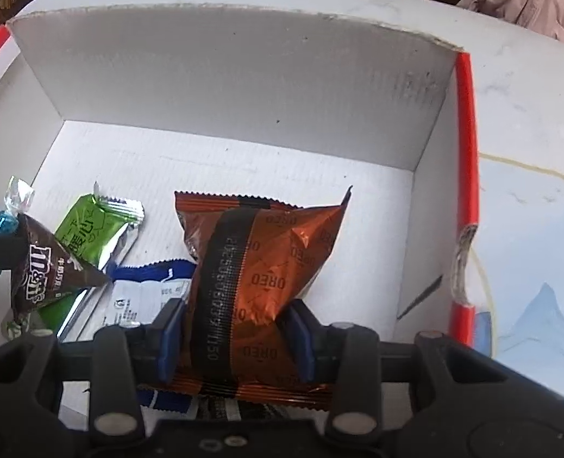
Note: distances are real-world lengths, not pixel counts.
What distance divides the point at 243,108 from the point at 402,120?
97 millimetres

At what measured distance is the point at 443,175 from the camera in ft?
0.575

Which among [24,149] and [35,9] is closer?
[24,149]

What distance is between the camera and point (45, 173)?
27.1 centimetres

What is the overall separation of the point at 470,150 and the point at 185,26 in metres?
0.156

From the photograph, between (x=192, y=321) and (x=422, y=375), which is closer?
(x=422, y=375)

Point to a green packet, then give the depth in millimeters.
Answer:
(93,235), 225 millimeters

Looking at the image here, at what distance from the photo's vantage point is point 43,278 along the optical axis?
0.612 ft

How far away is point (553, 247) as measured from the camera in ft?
0.782

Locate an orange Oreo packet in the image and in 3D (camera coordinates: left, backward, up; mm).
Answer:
[262,273], at (6, -131, -14)

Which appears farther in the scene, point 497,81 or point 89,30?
point 497,81

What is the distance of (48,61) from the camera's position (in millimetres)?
228

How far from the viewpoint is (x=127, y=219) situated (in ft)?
0.764

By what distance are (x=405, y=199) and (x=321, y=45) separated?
0.114 m

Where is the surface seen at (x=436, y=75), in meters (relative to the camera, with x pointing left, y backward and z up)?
(-0.080, -0.184, 0.076)

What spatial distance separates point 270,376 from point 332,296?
0.357 ft

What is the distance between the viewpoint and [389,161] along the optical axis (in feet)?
0.846

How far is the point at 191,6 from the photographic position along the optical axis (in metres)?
0.183

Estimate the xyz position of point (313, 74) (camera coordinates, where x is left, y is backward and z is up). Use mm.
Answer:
(-18, -208, 83)
